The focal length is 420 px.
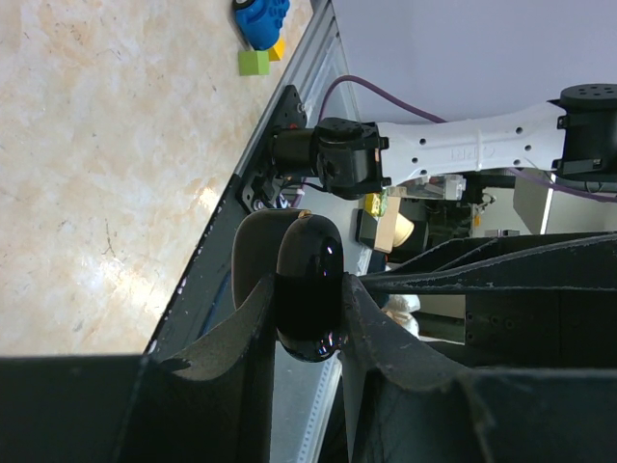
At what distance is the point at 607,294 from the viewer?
15.8 cm

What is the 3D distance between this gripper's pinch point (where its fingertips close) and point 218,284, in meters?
0.335

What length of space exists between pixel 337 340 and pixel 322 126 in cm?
37.5

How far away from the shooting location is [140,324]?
0.367 meters

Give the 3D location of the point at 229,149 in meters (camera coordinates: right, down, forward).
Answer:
(-0.089, -0.093, 0.470)

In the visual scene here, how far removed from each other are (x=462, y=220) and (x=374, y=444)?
6.318m

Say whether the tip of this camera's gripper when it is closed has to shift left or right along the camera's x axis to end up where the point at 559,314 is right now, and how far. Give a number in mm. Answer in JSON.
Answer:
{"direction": "right", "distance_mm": 105}

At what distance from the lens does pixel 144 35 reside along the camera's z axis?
0.342 m

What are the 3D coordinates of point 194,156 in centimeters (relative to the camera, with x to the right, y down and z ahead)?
(-11.4, -7.4, 41.5)

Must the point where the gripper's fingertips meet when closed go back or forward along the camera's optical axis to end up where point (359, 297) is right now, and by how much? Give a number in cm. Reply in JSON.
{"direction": "back", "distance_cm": 2.9}

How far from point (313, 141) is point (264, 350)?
42.8cm

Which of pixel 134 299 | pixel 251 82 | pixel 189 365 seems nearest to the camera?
pixel 189 365

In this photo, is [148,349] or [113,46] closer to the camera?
[113,46]

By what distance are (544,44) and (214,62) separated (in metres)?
0.530

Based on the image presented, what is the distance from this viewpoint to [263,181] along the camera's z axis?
0.515 metres

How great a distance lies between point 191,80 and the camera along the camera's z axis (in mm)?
400

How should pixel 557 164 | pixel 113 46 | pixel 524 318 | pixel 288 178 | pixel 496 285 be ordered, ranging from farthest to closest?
pixel 288 178 > pixel 557 164 > pixel 113 46 > pixel 524 318 > pixel 496 285

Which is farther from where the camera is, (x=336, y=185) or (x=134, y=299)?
(x=336, y=185)

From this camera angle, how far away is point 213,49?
42.5cm

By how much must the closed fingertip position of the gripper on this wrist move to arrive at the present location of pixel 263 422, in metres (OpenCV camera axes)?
(-0.011, 0.025, -0.052)

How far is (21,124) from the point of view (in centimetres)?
26.0

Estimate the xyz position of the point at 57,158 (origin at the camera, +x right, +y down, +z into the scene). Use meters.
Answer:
(-0.171, -0.050, 0.283)

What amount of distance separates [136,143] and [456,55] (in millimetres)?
580

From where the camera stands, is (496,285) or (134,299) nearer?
(496,285)

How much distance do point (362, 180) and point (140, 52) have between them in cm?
26.0

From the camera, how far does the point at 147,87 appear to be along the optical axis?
0.350 m

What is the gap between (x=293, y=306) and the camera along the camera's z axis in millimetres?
137
